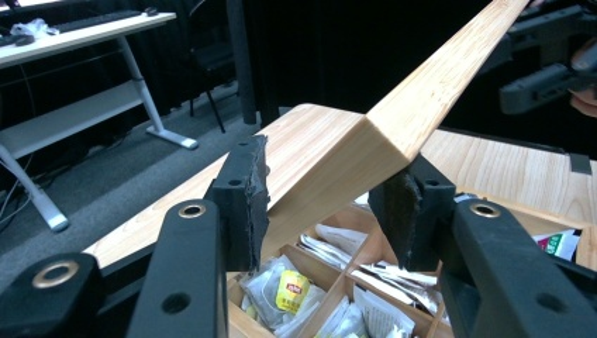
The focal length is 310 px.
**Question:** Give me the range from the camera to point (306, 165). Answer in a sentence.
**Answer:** In this image, the depth of point (306, 165) is roughly 48.8 cm.

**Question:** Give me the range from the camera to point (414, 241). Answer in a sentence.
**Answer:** In this image, the depth of point (414, 241) is roughly 8.1 cm.

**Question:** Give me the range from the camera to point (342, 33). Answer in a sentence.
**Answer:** In this image, the depth of point (342, 33) is roughly 127.0 cm.

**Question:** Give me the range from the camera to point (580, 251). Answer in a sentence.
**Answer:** In this image, the depth of point (580, 251) is roughly 23.0 cm.

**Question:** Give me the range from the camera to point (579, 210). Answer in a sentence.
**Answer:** In this image, the depth of point (579, 210) is roughly 35.5 cm.

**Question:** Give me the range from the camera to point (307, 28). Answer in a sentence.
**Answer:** In this image, the depth of point (307, 28) is roughly 135.4 cm.

